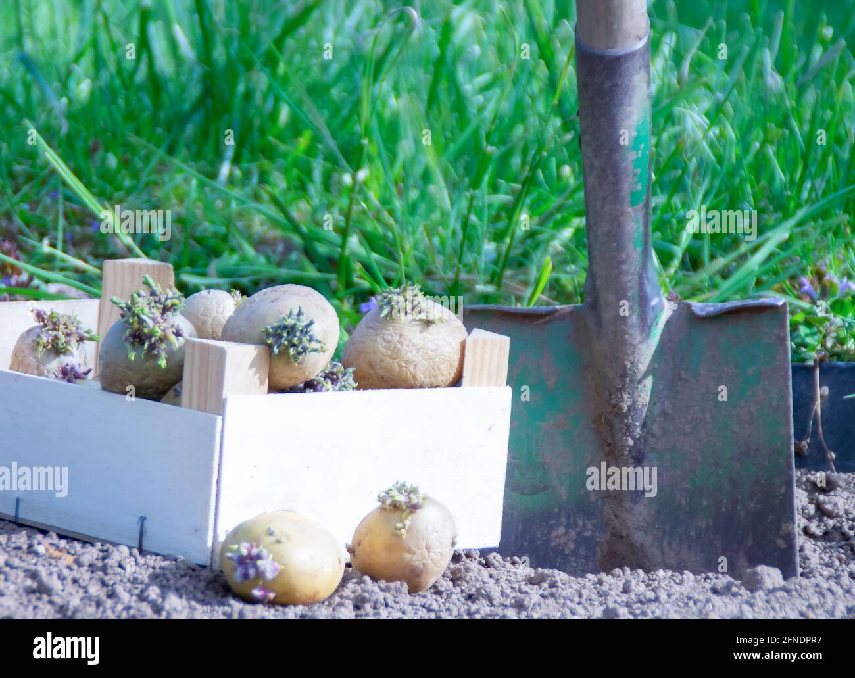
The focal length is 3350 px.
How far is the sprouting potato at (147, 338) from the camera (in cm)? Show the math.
Endpoints: (149, 276), (119, 394)
True size ≈ 6.5 cm
Size in the image = sqrt((149 - 119)^2 + (394 - 276)^2) = 122 px
Depth = focal length * true size / size in the image = 3350 * 6.5 / 122 = 178.5 cm
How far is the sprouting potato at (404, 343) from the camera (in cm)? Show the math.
Endpoints: (344, 346), (464, 346)
True size ≈ 6.5 cm
Size in the image = 464 - 344 = 120 px
Depth = focal length * true size / size in the image = 3350 * 6.5 / 120 = 181.5 cm
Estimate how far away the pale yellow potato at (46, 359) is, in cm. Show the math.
Endpoints: (11, 351), (90, 366)
True size ≈ 4.5 cm
Size in the image = sqrt((90 - 11)^2 + (366 - 351)^2) = 80 px
Depth = focal length * true size / size in the image = 3350 * 4.5 / 80 = 188.4 cm
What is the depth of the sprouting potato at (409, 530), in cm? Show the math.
Endpoints: (419, 488), (361, 574)
True size ≈ 5.5 cm
Size in the image = sqrt((419 - 361)^2 + (574 - 488)^2) = 104 px
Depth = focal length * true size / size in the image = 3350 * 5.5 / 104 = 177.2 cm
